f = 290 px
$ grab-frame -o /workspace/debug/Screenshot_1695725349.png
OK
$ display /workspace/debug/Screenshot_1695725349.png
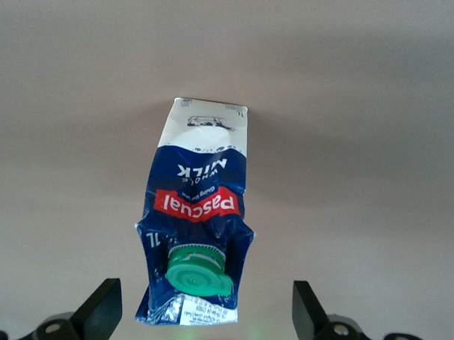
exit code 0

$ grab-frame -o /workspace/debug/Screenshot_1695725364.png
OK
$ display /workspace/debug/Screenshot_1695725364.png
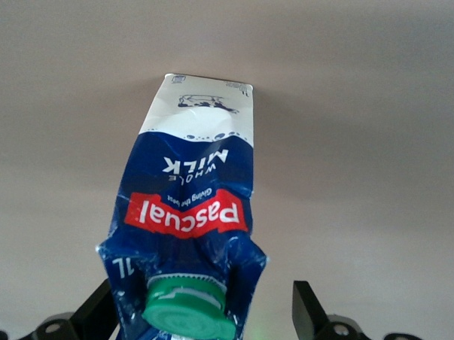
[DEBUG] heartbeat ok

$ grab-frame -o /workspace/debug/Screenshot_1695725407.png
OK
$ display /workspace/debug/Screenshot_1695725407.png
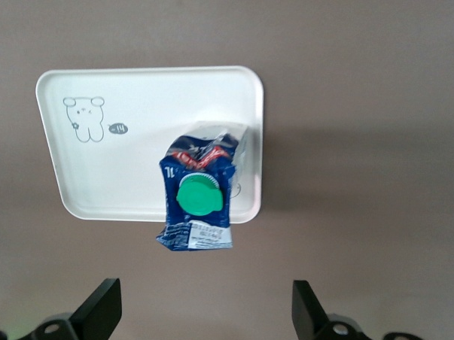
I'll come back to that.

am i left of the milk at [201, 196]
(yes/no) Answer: no
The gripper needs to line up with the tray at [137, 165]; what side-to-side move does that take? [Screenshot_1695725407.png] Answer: I'd say 12.3 centimetres left.
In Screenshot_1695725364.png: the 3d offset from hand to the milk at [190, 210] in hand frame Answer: 0.6 centimetres left, 5.1 centimetres up and 3.2 centimetres back.
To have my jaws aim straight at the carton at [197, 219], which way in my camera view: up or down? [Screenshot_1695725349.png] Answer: It's up.
